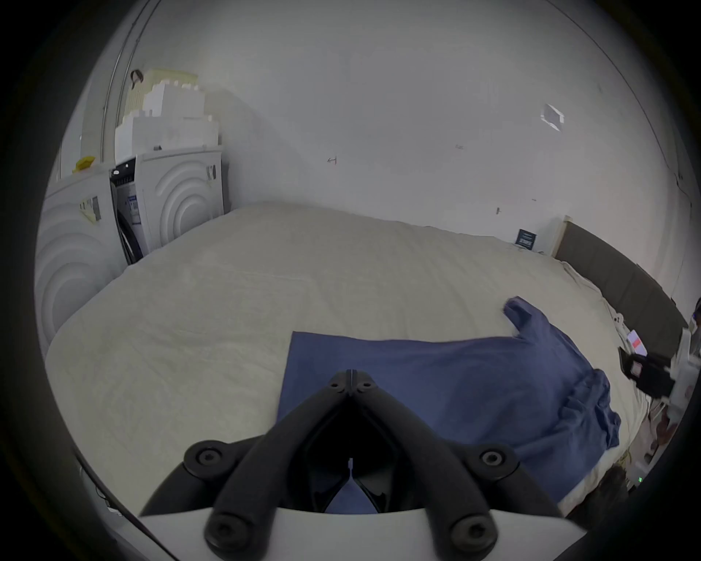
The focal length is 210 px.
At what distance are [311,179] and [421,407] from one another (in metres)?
1.073

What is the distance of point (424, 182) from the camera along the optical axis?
0.952 metres

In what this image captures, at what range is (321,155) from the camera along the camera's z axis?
920 millimetres

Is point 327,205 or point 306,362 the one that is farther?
point 327,205

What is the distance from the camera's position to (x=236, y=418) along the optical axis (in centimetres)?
17.8

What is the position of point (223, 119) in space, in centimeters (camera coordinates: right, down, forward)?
(-73.1, -92.5, 79.5)

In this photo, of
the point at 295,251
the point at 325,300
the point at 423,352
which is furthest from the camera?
the point at 295,251

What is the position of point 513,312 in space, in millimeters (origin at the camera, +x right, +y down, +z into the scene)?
(378, 73, 383)

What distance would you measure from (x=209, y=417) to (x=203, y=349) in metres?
0.107

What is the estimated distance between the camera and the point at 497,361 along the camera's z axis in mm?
277

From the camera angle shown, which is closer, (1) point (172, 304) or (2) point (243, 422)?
(2) point (243, 422)

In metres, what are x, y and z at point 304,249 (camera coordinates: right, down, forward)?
(-0.126, -0.086, 0.546)

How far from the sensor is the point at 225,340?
0.264m

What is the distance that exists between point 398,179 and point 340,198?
1.038 feet

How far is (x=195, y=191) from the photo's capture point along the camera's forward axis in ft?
2.300

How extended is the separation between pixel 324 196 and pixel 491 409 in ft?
3.566

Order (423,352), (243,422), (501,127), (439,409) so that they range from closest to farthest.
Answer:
(243,422) < (439,409) < (423,352) < (501,127)

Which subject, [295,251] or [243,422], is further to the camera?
[295,251]

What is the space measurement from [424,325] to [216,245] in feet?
1.851

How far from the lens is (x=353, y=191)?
100.9 cm

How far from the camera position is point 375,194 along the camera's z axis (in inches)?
39.67

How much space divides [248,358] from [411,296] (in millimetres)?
323

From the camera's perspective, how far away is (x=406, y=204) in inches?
40.20
